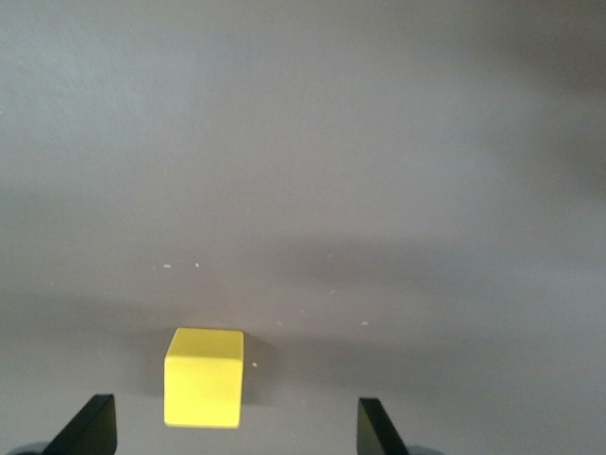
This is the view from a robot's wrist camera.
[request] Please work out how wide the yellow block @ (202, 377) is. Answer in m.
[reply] around 0.051 metres
